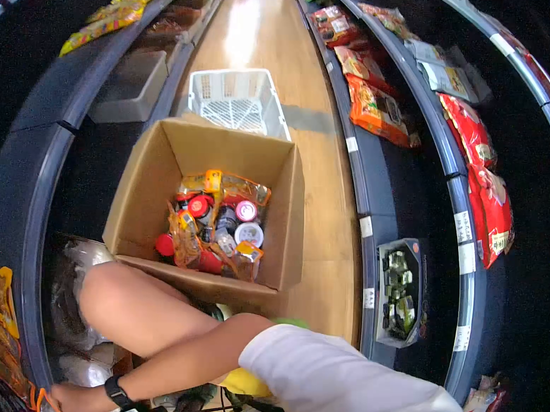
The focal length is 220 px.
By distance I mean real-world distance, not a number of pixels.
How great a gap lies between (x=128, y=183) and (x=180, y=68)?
2.299 feet

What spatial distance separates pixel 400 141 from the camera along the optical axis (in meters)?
0.836

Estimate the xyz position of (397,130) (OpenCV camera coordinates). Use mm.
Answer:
(564, -337, 836)

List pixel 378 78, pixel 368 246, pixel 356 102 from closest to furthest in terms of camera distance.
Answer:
pixel 368 246 < pixel 356 102 < pixel 378 78

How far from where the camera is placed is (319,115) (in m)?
1.018

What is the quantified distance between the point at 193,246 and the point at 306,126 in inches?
29.65

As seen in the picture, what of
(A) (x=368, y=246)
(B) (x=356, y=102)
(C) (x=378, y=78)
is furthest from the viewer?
(C) (x=378, y=78)

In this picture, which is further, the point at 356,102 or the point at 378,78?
the point at 378,78

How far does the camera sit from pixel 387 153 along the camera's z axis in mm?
819

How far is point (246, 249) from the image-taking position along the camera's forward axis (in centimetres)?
58.1

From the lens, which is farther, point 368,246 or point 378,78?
point 378,78

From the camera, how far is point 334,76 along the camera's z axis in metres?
0.975

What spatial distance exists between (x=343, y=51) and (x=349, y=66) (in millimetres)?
163

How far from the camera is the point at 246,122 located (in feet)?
2.953

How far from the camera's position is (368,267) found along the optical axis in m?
0.692

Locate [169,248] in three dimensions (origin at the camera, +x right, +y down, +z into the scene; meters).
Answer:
(-0.281, 0.117, 0.527)

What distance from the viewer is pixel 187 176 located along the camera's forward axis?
706 mm

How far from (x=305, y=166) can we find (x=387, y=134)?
0.399m

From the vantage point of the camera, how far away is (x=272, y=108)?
0.807 m

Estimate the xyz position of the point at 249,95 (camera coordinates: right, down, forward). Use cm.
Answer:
(-11.0, -51.5, 91.8)

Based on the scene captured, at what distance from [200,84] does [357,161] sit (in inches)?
29.40

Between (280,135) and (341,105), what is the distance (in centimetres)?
38.6
